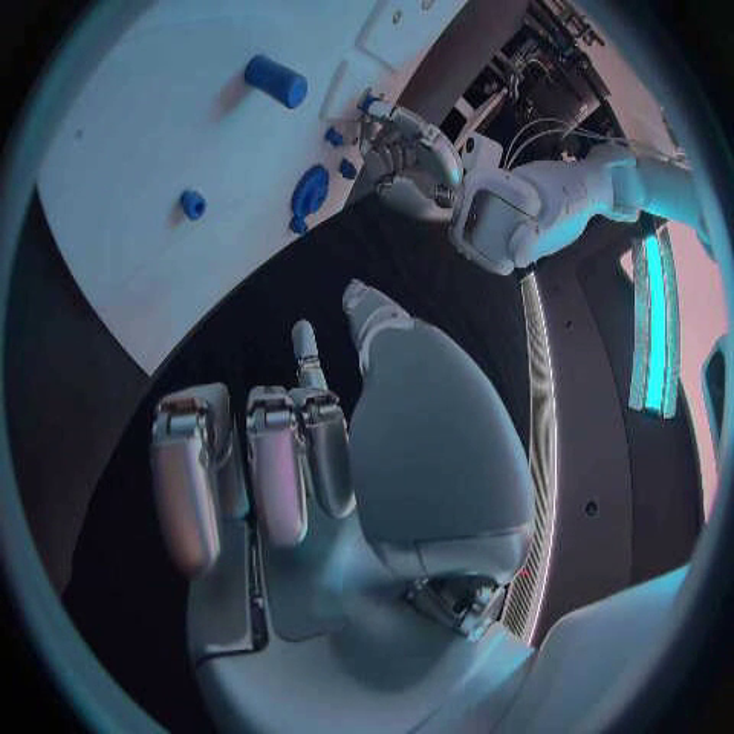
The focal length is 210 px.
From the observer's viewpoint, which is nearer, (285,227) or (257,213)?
(257,213)

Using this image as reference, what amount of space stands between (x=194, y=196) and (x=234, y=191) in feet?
0.164

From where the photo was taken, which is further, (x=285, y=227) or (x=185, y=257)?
(x=285, y=227)

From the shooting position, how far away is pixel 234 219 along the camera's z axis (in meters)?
0.149

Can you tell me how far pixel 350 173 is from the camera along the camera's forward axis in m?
0.247

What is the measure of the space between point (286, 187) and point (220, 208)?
0.087 m

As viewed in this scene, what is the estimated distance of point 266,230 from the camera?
210 mm

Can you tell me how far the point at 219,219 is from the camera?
0.131 meters

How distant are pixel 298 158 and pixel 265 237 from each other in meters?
0.087

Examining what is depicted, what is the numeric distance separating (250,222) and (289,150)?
6.9cm

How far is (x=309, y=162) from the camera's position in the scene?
18.6cm

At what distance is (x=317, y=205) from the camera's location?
0.771ft

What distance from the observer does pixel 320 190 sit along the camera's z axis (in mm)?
220

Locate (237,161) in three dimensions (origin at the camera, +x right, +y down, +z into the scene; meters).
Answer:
(-0.090, -0.120, 0.106)

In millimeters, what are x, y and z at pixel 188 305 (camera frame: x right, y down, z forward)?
(-171, -50, 160)

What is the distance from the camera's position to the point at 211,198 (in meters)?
0.109

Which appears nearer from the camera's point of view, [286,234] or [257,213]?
[257,213]

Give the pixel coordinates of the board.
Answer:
(152,153)
